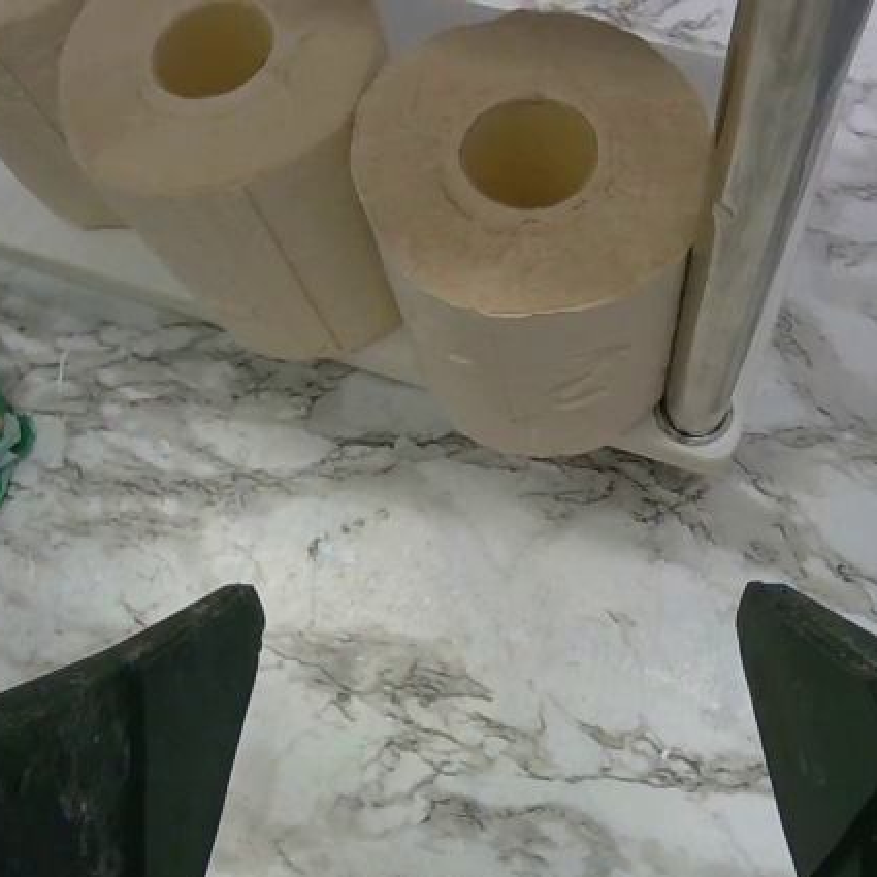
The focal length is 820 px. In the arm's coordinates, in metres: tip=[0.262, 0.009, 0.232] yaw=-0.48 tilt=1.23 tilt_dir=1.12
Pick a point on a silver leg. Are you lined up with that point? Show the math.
Silver leg: at (791, 46)
Spot straight below the gripper: (555, 713)
Error right in the image ~ 0.056 m
Error up in the image ~ 0.094 m
Image right, in the arm's axes = (cos(yaw), sin(yaw)) = (cos(-0.48), sin(-0.48)) = (0.887, -0.462)
Image up, in the arm's axes = (-sin(yaw), cos(yaw)) = (0.462, 0.887)
Move = error right * image right + error up * image up = 0.056 * (0.887, -0.462) + 0.094 * (0.462, 0.887) = (0.093, 0.058) m
Goal = tip + move = (0.262, 0.009) + (0.093, 0.058) = (0.355, 0.067) m
Length of the move = sqrt(0.093**2 + 0.058**2) = 0.110 m
Lined up (within 0.02 m)? 0.110 >= 0.02, so no
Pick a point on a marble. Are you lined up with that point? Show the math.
Marble: at (502, 785)
Spot straight below the gripper: (555, 713)
Error right in the image ~ -0.023 m
Error up in the image ~ -0.030 m
Image right, in the arm's axes = (cos(yaw), sin(yaw)) = (cos(-0.48), sin(-0.48)) = (0.887, -0.462)
Image up, in the arm's axes = (-sin(yaw), cos(yaw)) = (0.462, 0.887)
Move = error right * image right + error up * image up = -0.023 * (0.887, -0.462) + (-0.030) * (0.462, 0.887) = (-0.034, -0.016) m
Goal = tip + move = (0.262, 0.009) + (-0.034, -0.016) = (0.228, -0.007) m
Length of the move = sqrt((-0.034)**2 + (-0.016)**2) = 0.038 m
Lined up (within 0.02 m)? 0.038 >= 0.02, so no
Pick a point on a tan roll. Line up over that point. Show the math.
Tan roll: at (529, 149)
Spot straight below the gripper: (555, 713)
Error right in the image ~ 0.002 m
Error up in the image ~ 0.158 m
Image right, in the arm's axes = (cos(yaw), sin(yaw)) = (cos(-0.48), sin(-0.48)) = (0.887, -0.462)
Image up, in the arm's axes = (-sin(yaw), cos(yaw)) = (0.462, 0.887)
Move = error right * image right + error up * image up = 0.002 * (0.887, -0.462) + 0.158 * (0.462, 0.887) = (0.075, 0.139) m
Goal = tip + move = (0.262, 0.009) + (0.075, 0.139) = (0.337, 0.148) m
Length of the move = sqrt(0.075**2 + 0.139**2) = 0.158 m
Lined up to begin with (within 0.02 m)? 0.158 >= 0.02, so no
